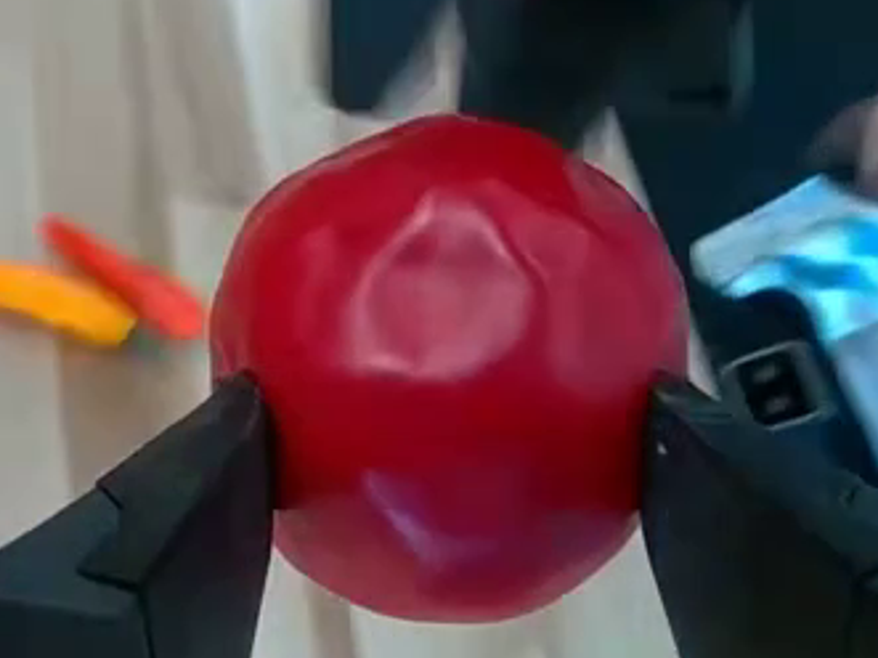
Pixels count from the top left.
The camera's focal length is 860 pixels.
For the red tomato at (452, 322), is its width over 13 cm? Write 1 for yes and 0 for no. 0
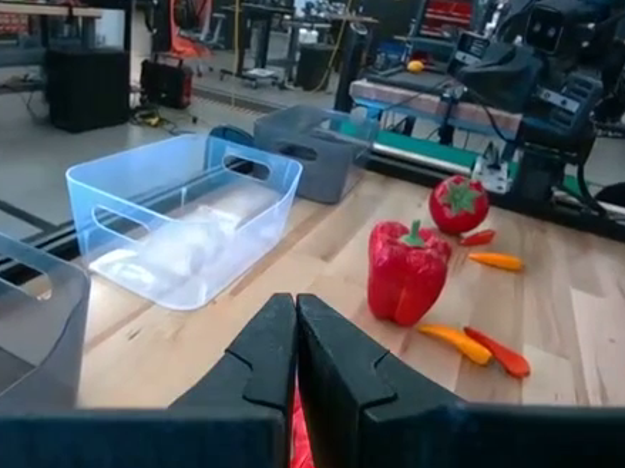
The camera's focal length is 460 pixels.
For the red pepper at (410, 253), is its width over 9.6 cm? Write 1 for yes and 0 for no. 0
